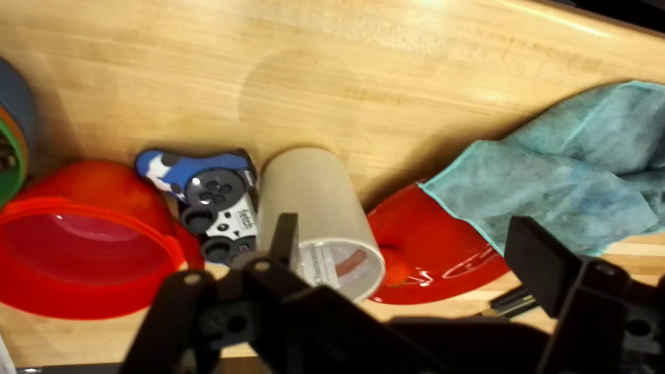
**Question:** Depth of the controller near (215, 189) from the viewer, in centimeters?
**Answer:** about 30.5 cm

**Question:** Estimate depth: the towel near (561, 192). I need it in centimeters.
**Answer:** about 39.5 cm

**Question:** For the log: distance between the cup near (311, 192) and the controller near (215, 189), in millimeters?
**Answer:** about 78 mm

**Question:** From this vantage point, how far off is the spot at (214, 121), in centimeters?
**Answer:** about 30.9 cm

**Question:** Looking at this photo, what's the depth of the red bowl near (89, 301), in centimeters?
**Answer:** about 33.7 cm

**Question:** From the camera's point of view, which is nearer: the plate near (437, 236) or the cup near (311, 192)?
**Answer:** the cup

